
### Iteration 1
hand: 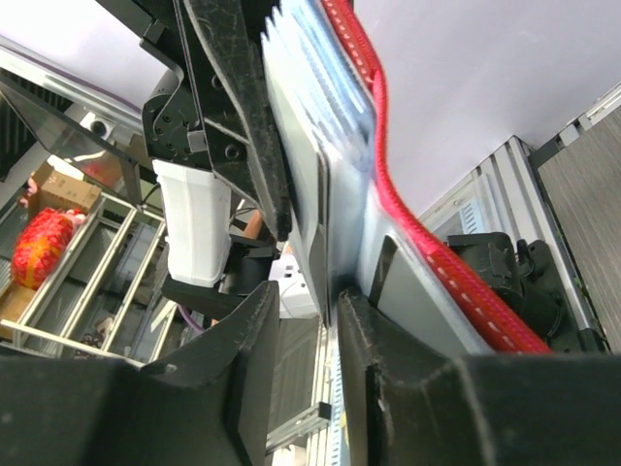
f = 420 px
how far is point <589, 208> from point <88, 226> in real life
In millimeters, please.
4221 mm
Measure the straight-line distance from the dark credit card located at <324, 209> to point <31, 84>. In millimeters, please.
729 mm

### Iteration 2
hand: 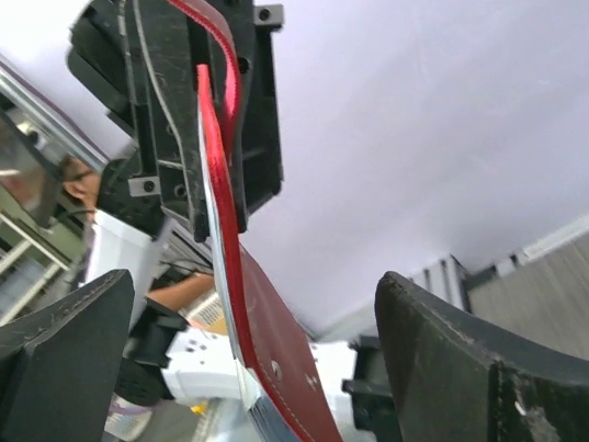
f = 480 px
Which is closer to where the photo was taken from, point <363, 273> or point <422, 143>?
point <422, 143>

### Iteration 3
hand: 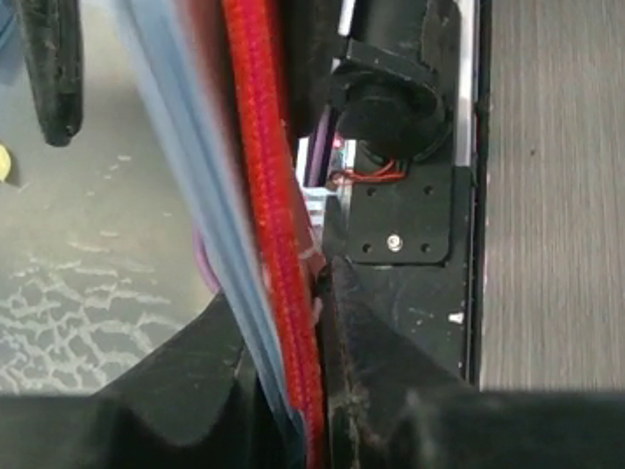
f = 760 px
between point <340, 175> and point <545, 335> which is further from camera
point <340, 175>
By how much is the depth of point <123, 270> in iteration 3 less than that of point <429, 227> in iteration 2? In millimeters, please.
135 mm
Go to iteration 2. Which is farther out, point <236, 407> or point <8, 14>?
point <236, 407>

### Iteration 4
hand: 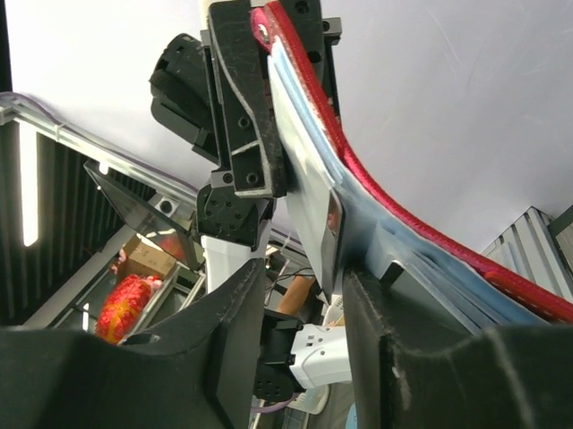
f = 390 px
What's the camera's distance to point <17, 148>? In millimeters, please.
2792 mm
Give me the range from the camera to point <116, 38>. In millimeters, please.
635 mm
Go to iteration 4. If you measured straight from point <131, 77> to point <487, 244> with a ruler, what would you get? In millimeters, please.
693 mm
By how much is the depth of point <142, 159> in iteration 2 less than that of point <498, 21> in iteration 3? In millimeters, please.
299 mm
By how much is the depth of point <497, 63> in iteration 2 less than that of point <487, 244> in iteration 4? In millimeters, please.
105 mm
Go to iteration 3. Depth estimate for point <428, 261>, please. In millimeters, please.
492 mm
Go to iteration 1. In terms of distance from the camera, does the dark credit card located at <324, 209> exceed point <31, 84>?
no
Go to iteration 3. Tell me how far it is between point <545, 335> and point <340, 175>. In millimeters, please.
174 mm
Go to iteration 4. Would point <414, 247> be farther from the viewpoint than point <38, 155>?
no
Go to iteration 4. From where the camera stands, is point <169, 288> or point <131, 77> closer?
point <131, 77>
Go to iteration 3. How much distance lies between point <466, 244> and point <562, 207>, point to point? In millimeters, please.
65 mm
